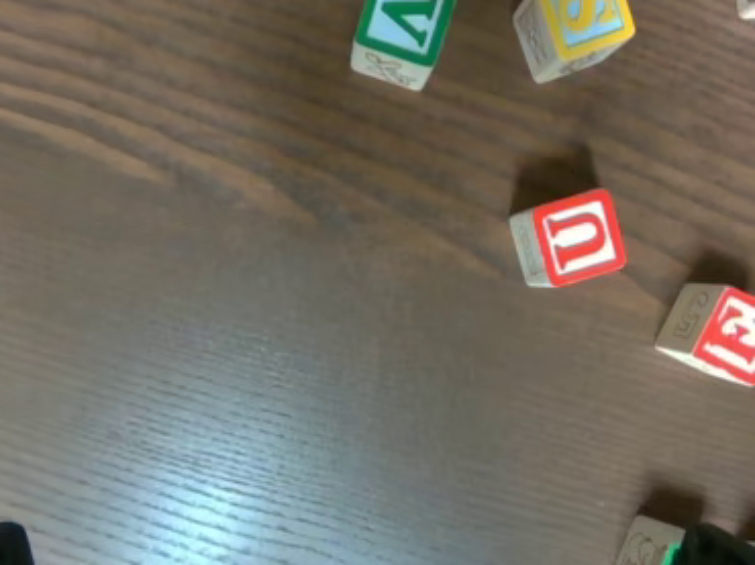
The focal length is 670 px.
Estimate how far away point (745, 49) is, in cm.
26.8
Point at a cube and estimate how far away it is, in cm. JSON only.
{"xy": [409, 1], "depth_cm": 23.2}
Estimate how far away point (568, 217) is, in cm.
24.0
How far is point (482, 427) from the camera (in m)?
0.277
